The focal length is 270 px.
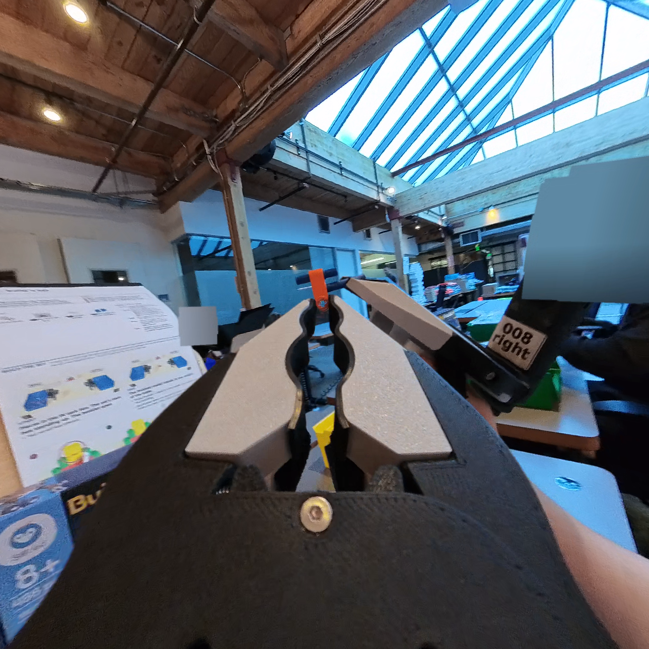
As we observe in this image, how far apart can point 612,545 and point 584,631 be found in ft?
1.100

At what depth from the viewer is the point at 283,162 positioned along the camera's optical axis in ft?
13.182

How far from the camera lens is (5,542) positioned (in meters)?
0.269

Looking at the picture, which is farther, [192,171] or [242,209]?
[192,171]

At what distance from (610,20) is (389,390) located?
745.5 centimetres

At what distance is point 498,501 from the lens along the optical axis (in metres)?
0.055

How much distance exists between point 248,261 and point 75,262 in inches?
92.49

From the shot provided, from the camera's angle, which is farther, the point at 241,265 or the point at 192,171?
the point at 192,171

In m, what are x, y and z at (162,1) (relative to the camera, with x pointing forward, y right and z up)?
(2.027, -1.207, 2.402)

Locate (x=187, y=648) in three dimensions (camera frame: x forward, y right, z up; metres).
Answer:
(0.037, -0.019, -0.044)

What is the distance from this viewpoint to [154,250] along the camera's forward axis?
437.9 centimetres

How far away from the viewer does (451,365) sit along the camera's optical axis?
16.5cm

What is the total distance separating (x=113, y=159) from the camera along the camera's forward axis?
3.020m

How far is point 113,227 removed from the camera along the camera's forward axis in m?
3.953

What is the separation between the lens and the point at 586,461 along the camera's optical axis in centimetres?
61.4

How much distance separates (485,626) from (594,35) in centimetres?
752.9

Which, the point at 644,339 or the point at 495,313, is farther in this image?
the point at 495,313
